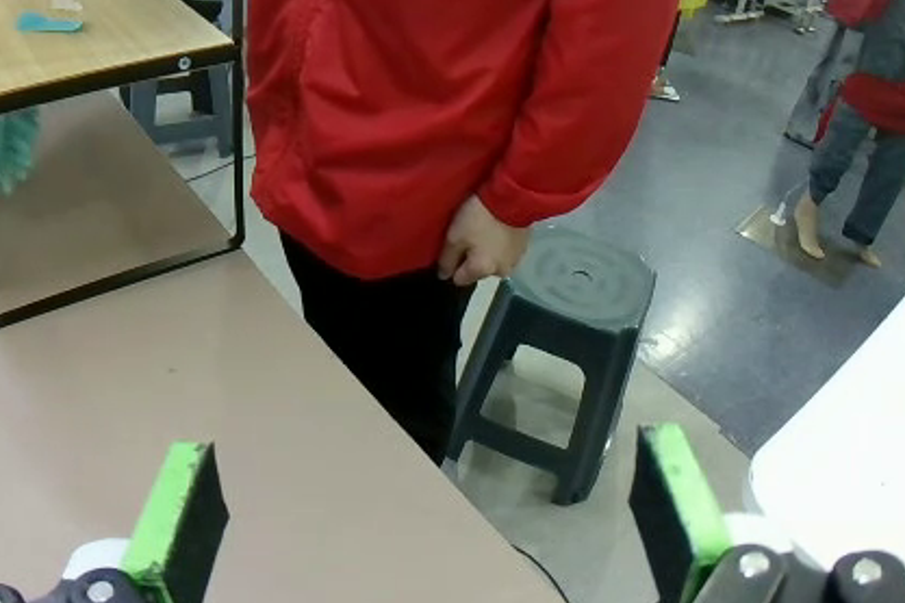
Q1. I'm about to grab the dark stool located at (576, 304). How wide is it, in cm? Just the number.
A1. 26.8

